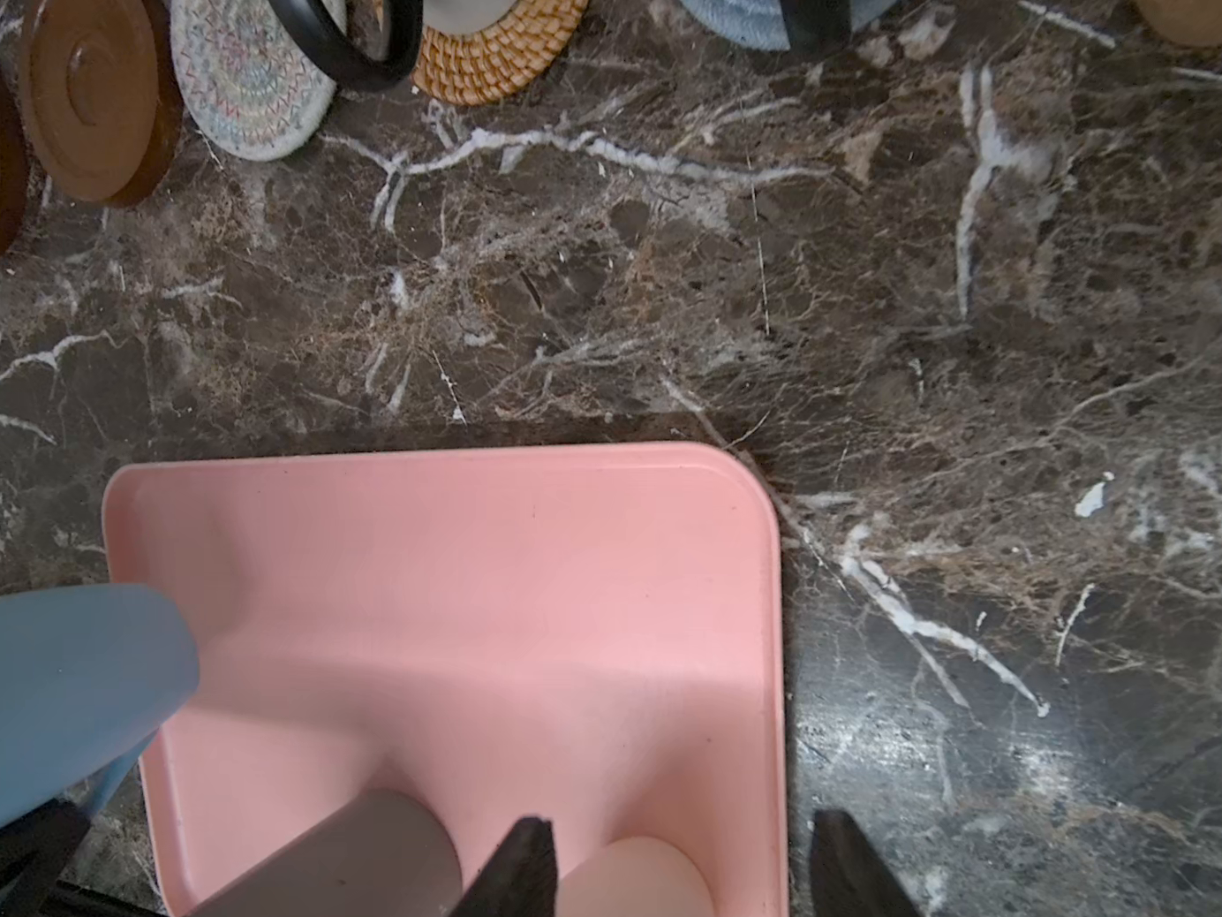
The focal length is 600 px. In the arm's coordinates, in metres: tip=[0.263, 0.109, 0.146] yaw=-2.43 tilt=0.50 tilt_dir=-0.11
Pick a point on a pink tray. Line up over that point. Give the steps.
Pink tray: pixel (486, 632)
Spot straight below the gripper: (805, 612)
Gap right in the picture ≈ -0.141 m
Gap up in the picture ≈ -0.020 m
Picture right, in the arm's axes = (cos(yaw), sin(yaw)) = (cos(-2.43), sin(-2.43)) = (-0.757, -0.653)
Picture up, in the arm's axes = (-sin(yaw), cos(yaw)) = (0.653, -0.757)
Move = gap right × picture right + gap up × picture up = -0.141 × (-0.757, -0.653) + (-0.020) × (0.653, -0.757) = (0.094, 0.107) m
Target = tip + move = (0.263, 0.109) + (0.094, 0.107) = (0.357, 0.216) m
Length of the move = √(0.094² + 0.107²) = 0.142 m
Already lined up (within 0.02 m)? 0.142 ≥ 0.02, so no
